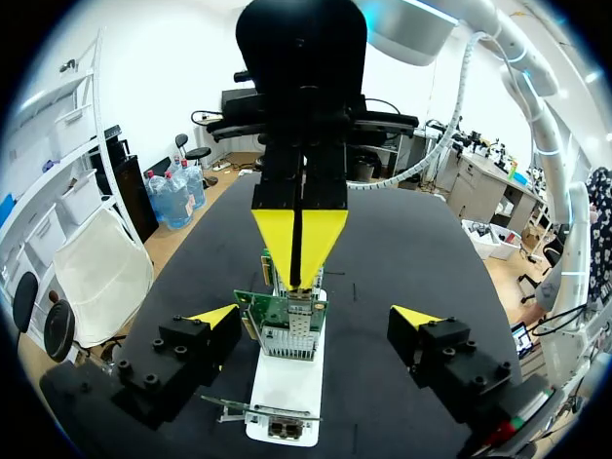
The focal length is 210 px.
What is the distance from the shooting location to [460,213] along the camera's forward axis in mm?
1564

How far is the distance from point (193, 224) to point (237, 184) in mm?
1310

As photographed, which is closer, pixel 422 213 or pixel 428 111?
pixel 422 213

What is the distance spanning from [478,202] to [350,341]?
1.950 meters

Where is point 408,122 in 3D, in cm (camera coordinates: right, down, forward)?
(6.5, -6.9, 10.7)

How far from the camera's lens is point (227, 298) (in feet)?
0.947

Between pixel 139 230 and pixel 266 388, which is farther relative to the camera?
pixel 139 230

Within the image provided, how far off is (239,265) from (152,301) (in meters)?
0.176

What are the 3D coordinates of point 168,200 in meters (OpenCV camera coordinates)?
(-1.160, -0.250, 1.431)

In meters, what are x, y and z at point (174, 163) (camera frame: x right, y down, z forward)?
(-1.337, -0.677, 1.701)

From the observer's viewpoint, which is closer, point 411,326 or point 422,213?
point 411,326

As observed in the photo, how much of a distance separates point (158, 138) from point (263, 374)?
94.68 inches

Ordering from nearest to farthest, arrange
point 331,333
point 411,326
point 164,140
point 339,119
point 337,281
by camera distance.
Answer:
1. point 411,326
2. point 339,119
3. point 331,333
4. point 337,281
5. point 164,140

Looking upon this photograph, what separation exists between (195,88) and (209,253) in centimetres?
271.2

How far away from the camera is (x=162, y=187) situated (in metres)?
1.395

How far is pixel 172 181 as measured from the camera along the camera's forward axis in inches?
55.28

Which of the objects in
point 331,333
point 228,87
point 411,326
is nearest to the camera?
point 411,326

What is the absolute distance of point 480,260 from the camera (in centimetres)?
36.2

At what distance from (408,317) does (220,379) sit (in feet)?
0.783

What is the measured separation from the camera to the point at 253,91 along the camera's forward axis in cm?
242.4

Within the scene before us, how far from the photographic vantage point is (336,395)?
0.184 metres

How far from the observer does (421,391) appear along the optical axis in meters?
0.174

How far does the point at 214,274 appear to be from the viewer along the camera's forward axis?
1.061 feet
